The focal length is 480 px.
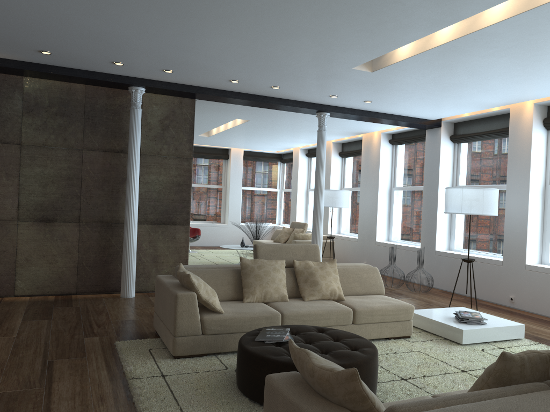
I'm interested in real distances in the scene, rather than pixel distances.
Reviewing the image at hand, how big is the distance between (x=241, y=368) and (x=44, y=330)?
2.54 meters

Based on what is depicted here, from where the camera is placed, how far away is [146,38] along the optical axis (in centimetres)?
481

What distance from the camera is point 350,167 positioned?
1191 centimetres

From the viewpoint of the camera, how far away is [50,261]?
6.42 metres

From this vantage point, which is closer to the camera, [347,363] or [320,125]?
[347,363]

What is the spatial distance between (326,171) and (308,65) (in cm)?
686

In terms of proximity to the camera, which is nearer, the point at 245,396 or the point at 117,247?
the point at 245,396

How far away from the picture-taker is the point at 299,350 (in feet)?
7.00

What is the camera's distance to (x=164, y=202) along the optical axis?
7011 mm

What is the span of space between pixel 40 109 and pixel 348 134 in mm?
6388

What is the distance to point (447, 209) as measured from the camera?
21.8 ft

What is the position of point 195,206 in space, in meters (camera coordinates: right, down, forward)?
(-2.42, 0.01, 14.45)

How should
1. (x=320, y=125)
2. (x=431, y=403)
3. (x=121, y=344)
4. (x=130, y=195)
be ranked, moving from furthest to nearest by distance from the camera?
(x=320, y=125) > (x=130, y=195) > (x=121, y=344) > (x=431, y=403)

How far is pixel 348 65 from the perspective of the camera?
17.7 feet

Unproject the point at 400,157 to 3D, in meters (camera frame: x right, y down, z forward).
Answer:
(2.67, -1.03, 10.13)

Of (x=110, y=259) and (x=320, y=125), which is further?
(x=320, y=125)

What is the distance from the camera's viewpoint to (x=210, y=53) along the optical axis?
5205mm

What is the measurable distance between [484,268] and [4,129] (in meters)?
7.24

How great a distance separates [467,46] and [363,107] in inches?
120

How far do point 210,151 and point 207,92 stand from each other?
7.78 metres

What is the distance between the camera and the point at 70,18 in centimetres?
436

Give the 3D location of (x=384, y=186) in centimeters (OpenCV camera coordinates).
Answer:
(235, -42, 1024)

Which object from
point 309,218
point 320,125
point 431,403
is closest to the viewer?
point 431,403
